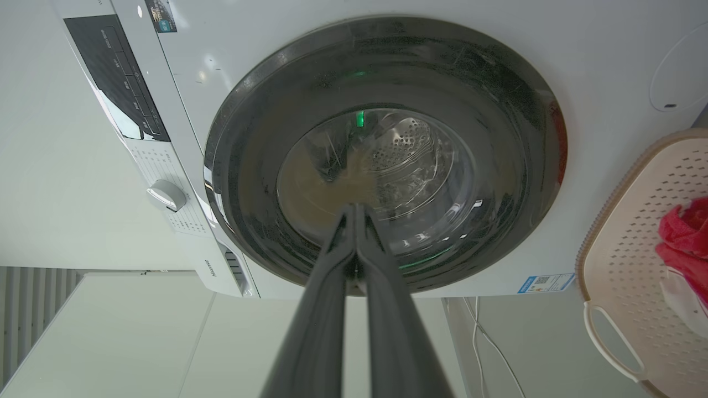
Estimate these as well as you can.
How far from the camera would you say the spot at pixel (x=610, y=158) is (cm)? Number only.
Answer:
39.8
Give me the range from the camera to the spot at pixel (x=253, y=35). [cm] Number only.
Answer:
28.8
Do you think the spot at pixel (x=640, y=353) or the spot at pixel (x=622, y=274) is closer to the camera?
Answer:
spot at pixel (x=640, y=353)
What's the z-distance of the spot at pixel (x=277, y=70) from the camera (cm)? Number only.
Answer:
28.1
